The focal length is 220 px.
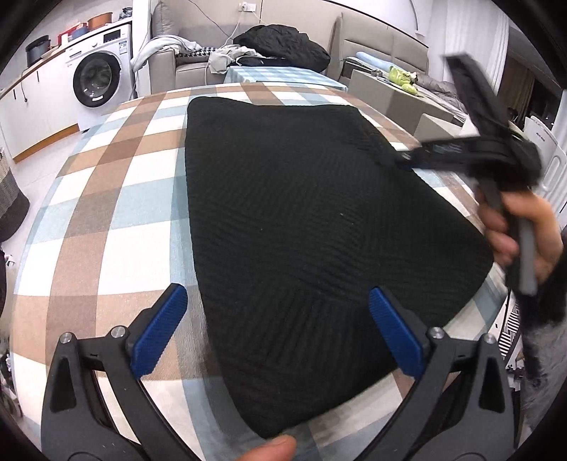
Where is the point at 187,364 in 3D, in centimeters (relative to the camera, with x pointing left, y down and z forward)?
(6.0, 9.4, 11.8)

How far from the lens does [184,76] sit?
1323 mm

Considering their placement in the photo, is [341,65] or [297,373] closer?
[297,373]

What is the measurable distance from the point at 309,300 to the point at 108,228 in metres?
0.207

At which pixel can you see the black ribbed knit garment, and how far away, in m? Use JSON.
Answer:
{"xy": [312, 227], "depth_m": 0.180}

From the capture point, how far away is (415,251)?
0.174 metres

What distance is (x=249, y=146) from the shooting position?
0.250m

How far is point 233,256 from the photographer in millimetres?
155

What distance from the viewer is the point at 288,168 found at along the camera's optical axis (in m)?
0.228

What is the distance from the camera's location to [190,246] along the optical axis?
0.590 ft

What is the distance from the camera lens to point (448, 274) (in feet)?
0.509

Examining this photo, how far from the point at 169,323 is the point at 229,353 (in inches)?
1.69

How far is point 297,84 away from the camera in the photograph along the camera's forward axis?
0.607 meters

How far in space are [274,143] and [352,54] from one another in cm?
329.5

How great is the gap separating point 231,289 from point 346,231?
107mm

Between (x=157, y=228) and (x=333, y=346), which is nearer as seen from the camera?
(x=333, y=346)

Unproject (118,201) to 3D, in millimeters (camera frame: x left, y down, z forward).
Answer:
(182, -30, 205)

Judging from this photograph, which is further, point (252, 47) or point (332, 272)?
point (252, 47)
